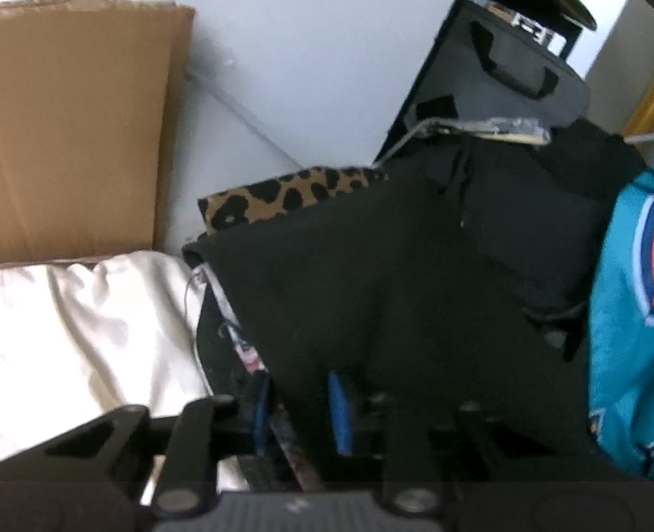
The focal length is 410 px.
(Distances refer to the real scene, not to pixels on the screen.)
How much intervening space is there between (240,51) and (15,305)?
0.737 feet

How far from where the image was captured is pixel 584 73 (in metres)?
1.39

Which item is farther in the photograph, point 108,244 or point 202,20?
point 108,244

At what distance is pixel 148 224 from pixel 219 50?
13.7cm

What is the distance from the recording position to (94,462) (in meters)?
0.06

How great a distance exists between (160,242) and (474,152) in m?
0.34

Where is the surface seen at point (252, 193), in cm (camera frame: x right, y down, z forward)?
(-5.1, -5.0, 27.3)

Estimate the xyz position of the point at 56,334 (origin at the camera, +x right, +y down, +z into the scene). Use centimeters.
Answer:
(-16.6, 4.1, 20.9)

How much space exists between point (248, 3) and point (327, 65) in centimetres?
7.9

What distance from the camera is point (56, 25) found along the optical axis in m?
0.14

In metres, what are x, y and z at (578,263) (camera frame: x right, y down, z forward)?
(0.234, -0.004, 0.328)

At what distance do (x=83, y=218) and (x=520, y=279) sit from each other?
1.221 ft

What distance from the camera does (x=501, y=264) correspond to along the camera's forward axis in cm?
36.2

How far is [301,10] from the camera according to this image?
0.23m

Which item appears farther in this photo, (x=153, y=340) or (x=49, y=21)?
(x=153, y=340)

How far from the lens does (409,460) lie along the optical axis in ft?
0.23

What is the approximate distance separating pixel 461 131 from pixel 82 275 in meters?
0.45

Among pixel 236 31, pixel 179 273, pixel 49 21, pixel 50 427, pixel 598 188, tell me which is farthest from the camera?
pixel 598 188

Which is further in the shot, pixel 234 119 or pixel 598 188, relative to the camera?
pixel 598 188

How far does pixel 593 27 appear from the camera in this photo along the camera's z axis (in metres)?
0.49

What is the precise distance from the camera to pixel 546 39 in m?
0.55

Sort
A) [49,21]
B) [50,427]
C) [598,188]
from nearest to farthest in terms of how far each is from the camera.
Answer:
[49,21] < [50,427] < [598,188]

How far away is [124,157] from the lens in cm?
22.4
